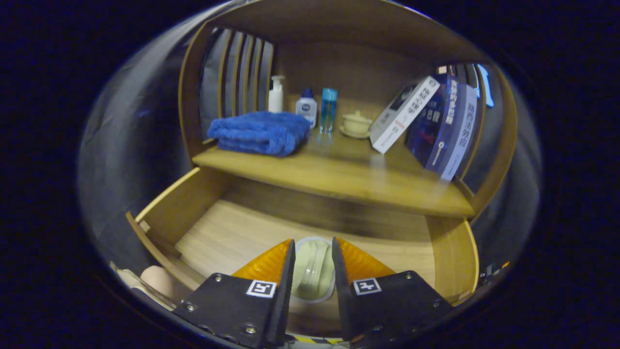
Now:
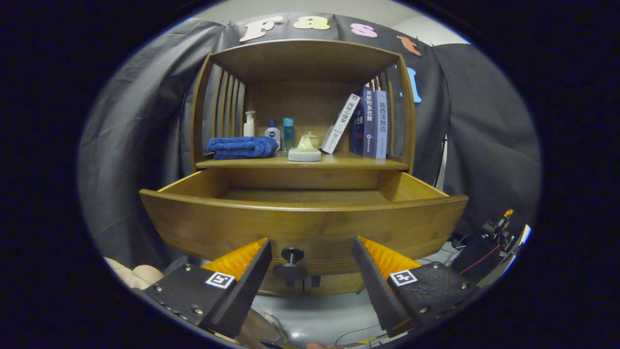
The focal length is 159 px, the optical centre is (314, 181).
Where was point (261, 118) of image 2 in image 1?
[293, 85]
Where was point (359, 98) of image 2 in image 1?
[439, 85]
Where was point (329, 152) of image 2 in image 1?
[381, 151]
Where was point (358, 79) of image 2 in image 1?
[430, 58]
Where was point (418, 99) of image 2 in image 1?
[487, 102]
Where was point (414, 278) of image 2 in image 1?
on the gripper
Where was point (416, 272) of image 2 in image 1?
on the gripper
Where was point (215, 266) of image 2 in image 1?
on the gripper
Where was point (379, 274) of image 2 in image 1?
on the gripper
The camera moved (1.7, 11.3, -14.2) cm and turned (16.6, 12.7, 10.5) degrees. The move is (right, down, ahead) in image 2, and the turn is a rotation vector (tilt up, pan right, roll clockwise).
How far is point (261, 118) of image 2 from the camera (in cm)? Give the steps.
Same point in image 1: (293, 85)
Lens distortion: too large to triangulate
Depth ~ 61.0 cm
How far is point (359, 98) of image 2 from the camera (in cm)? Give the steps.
Same point in image 1: (439, 85)
Lens distortion: too large to triangulate
Depth ~ 44.6 cm
